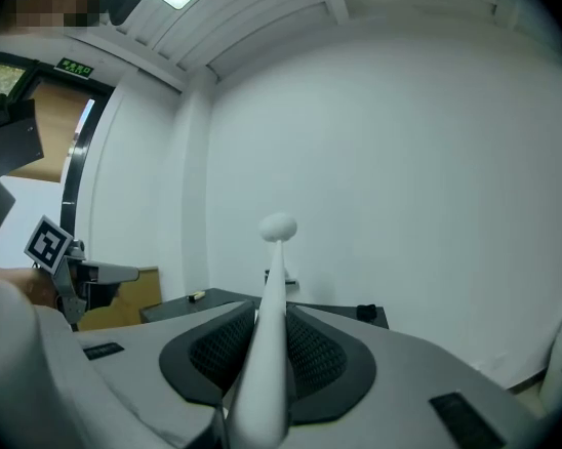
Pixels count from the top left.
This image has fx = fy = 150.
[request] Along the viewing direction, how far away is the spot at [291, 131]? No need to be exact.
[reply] Around 85 centimeters
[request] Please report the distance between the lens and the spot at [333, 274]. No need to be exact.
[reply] Around 70 centimeters
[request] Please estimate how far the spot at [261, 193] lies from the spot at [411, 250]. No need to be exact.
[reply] Around 83 centimeters
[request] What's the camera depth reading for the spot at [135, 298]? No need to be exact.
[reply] Around 79 centimeters
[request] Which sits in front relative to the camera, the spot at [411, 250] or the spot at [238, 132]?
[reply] The spot at [411, 250]
